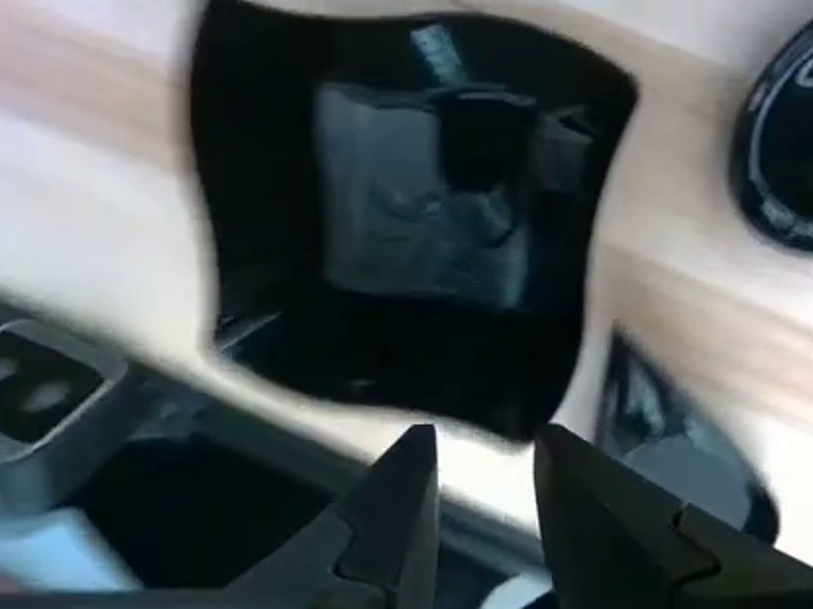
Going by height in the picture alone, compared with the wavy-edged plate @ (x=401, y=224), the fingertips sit lower.
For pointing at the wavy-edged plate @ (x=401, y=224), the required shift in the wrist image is up.
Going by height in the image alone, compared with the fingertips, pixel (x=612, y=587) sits lower.
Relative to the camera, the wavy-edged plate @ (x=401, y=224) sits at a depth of 0.166 meters.
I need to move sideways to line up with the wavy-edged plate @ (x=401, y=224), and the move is 0.020 meters to the left.
